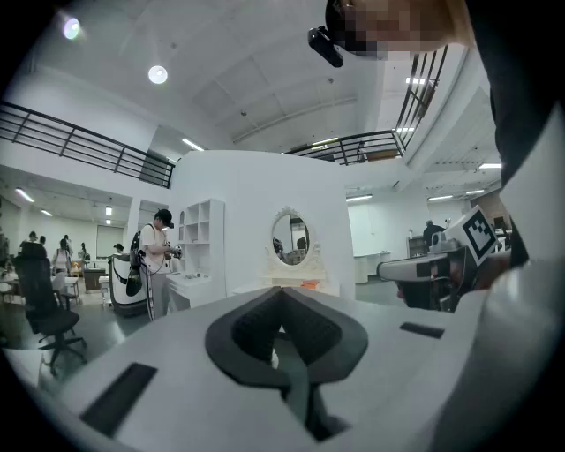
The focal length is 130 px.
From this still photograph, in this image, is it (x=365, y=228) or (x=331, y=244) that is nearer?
(x=331, y=244)

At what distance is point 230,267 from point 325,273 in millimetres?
1279

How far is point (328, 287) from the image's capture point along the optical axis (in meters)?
1.109

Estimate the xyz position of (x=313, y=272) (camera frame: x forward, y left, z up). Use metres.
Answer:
(1.310, -0.335, -0.505)

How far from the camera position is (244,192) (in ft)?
6.128

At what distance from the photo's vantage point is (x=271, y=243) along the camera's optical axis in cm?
155.1

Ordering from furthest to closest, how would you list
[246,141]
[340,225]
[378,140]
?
[246,141] → [378,140] → [340,225]

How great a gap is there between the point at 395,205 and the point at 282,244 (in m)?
3.846

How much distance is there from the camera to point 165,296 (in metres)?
1.288

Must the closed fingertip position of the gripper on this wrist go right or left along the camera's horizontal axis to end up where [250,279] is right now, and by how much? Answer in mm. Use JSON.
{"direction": "left", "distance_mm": 410}

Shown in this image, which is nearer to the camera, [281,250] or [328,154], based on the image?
[281,250]

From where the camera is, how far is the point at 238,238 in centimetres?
178.6

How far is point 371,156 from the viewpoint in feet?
9.511

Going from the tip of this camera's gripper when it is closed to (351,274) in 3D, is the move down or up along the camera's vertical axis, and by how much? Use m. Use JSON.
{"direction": "down", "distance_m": 0.451}

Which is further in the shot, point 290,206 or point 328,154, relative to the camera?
point 328,154

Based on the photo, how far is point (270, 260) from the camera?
151.8 centimetres

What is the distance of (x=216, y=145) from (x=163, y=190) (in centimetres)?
288.4

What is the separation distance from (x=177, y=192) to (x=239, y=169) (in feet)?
6.654

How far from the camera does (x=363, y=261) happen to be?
3.327m

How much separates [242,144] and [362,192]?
5.496 m

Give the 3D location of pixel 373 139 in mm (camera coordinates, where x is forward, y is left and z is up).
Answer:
(2847, -2521, 2289)

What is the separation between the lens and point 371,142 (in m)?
2.949

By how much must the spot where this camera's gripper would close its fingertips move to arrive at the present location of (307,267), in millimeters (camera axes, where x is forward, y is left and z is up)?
(1234, -267, -413)

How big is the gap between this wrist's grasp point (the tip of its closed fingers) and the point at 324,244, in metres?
1.313

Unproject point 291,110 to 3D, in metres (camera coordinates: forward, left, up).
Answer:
(4.212, -0.399, 4.351)

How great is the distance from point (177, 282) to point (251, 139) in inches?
240.27

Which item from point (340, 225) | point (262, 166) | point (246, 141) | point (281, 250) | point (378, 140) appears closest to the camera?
point (340, 225)
